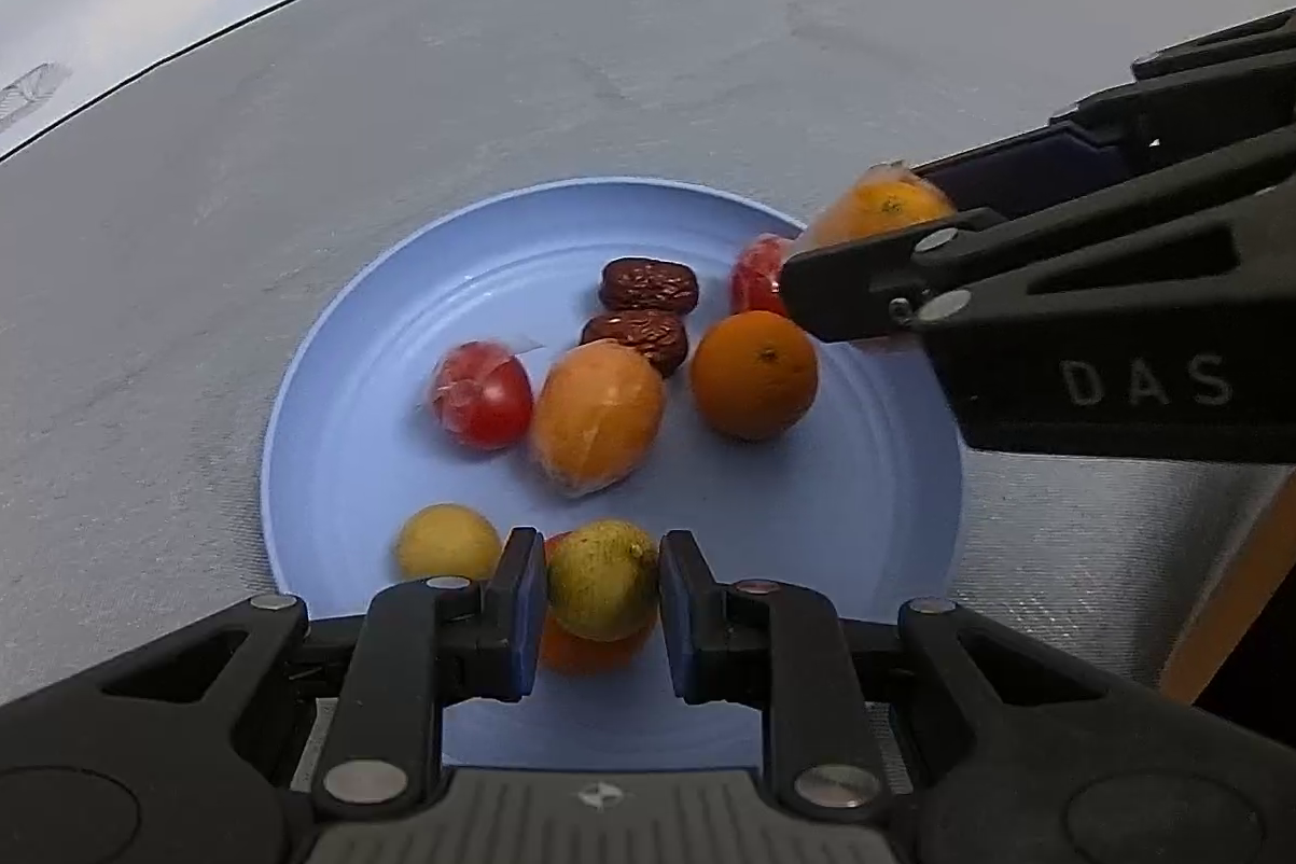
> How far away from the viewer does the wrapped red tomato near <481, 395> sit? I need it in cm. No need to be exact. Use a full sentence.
The estimated depth of the wrapped red tomato near <481, 395> from the camera is 22 centimeters.
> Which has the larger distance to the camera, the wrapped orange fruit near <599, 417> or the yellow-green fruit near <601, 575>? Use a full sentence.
Of the pair the wrapped orange fruit near <599, 417> and the yellow-green fruit near <601, 575>, the one farther out is the wrapped orange fruit.
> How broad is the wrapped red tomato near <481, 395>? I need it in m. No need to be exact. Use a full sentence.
The estimated width of the wrapped red tomato near <481, 395> is 0.03 meters.
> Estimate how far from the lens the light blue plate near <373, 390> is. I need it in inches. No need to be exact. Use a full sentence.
The light blue plate near <373, 390> is at a depth of 9 inches.
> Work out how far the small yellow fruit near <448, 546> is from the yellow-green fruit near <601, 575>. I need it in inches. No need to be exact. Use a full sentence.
The Euclidean distance from the small yellow fruit near <448, 546> to the yellow-green fruit near <601, 575> measures 3 inches.
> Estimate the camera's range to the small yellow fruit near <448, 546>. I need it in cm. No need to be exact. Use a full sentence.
In this image, the depth of the small yellow fruit near <448, 546> is roughly 20 centimeters.
